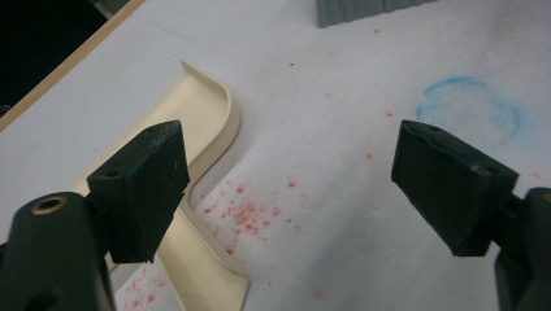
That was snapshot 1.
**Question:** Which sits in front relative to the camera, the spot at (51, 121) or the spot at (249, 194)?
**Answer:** the spot at (249, 194)

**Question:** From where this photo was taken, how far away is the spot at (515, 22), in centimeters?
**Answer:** 16.2 centimeters

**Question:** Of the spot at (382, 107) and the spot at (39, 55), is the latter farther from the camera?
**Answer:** yes

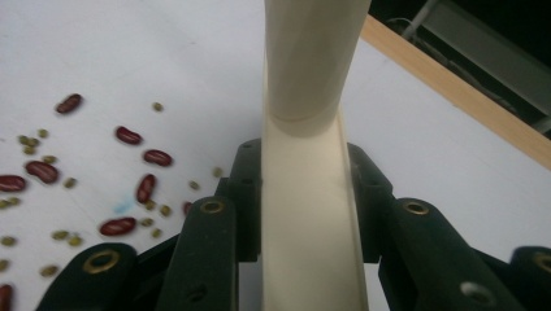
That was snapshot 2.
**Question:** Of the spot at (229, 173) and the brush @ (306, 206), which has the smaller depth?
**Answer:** the brush @ (306, 206)

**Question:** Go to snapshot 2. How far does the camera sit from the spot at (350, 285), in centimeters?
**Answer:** 7.0 centimeters

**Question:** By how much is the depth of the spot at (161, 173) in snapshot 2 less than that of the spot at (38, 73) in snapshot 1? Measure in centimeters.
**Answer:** 127.5 centimeters

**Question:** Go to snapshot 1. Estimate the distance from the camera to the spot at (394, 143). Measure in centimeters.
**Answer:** 15.3 centimeters

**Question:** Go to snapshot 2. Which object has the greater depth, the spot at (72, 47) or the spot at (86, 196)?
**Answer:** the spot at (72, 47)

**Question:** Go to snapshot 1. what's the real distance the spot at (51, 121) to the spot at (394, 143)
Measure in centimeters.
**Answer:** 33.8 centimeters

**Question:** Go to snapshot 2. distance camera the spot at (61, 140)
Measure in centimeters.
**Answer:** 15.1 centimeters

